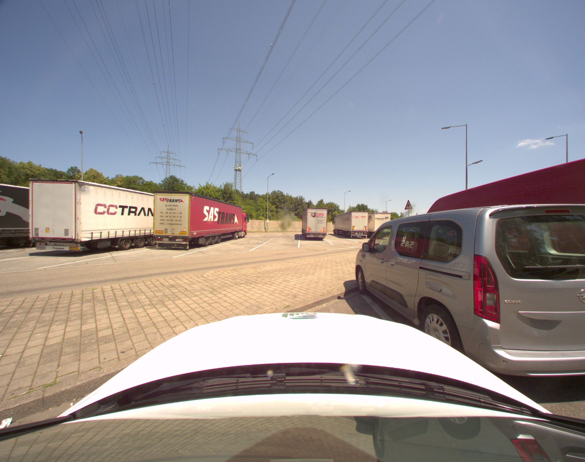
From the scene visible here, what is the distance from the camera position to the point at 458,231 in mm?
2318

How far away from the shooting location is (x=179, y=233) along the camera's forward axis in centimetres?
1511

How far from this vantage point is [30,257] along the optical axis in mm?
11510

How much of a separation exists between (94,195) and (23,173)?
11051cm

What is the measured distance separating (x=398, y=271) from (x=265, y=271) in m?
4.79

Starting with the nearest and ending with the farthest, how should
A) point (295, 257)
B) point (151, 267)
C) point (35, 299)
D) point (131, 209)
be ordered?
point (35, 299), point (151, 267), point (295, 257), point (131, 209)

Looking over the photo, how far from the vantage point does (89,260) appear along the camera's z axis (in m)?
10.9

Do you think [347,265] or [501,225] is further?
[347,265]

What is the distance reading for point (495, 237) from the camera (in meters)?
2.11

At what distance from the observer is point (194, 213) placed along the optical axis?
1561 cm

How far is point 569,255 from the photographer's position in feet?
6.88

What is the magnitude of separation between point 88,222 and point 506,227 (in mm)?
16687

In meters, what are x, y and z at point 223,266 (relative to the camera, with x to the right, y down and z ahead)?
(-2.98, 1.47, 8.87)

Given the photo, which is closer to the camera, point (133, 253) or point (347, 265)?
point (347, 265)

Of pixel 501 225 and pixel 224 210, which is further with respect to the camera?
pixel 224 210

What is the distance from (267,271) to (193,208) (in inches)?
429

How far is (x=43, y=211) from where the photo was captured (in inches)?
451

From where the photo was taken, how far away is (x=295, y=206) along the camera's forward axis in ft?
199

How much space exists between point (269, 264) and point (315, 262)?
6.71ft

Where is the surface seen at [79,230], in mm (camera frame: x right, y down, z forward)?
(-11446, 66, 11543)

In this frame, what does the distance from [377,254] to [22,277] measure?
11270 millimetres

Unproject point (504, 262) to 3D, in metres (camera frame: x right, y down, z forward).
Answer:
(2.12, 0.33, 2.23)

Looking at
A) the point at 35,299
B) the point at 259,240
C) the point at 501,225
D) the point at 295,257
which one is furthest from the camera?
the point at 259,240
